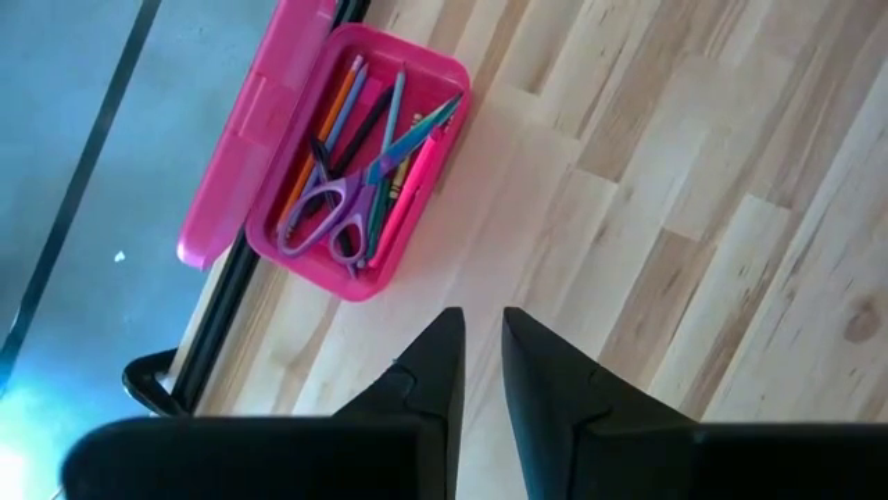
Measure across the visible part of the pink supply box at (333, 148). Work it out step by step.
Real size ≈ 22.4 cm
Edges: (283, 265), (383, 33)
Apparent size = √((383 − 283)² + (265 − 33)²) = 253 px
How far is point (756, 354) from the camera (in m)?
0.340
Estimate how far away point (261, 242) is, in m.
0.405
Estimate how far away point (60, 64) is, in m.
1.584
